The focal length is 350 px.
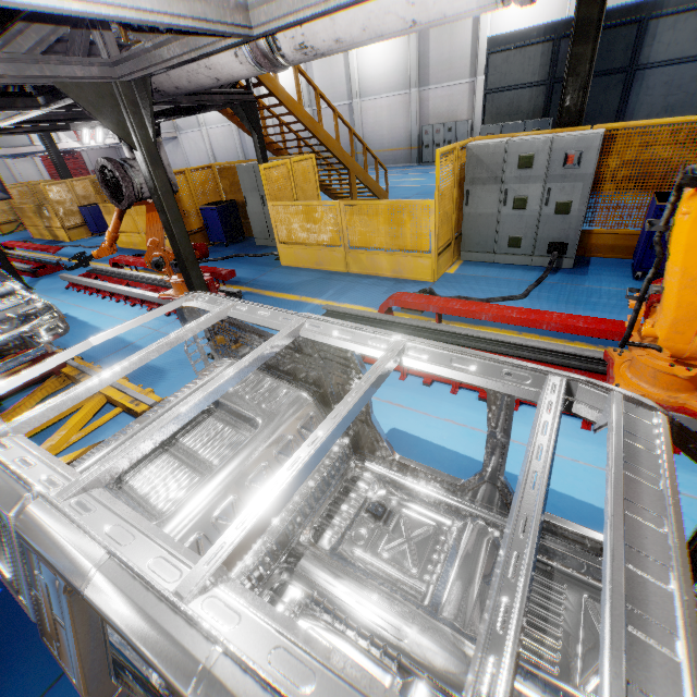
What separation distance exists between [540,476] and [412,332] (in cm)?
377

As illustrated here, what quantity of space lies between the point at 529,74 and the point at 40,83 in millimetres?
13020

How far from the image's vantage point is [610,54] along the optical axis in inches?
386

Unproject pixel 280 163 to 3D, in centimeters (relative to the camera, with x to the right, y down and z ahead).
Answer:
(-158, -427, 807)

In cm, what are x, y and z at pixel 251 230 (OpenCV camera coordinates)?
(-324, -392, 1157)

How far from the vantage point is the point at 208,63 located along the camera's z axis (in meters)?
3.17

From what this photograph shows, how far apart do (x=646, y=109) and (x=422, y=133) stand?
13728mm

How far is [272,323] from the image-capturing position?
208 centimetres

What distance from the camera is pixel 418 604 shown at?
204 centimetres

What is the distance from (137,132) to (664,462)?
197 inches

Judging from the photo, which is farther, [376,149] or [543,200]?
[376,149]

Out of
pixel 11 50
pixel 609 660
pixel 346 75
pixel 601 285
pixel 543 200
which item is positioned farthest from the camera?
pixel 346 75

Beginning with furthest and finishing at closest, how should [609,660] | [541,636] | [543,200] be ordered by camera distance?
[543,200] → [541,636] → [609,660]

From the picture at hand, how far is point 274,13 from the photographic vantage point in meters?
2.52

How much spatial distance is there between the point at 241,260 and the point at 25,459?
8809 mm

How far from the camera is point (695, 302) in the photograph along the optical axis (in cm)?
239

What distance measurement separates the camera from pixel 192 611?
31.4 inches

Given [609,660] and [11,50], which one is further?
[11,50]

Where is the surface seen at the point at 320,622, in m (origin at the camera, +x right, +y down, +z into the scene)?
(-0.16, 1.59, 2.02)

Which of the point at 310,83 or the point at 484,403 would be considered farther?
the point at 310,83

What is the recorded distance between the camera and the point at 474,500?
7.70ft

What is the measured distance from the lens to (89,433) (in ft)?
13.8

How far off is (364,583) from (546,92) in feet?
46.9
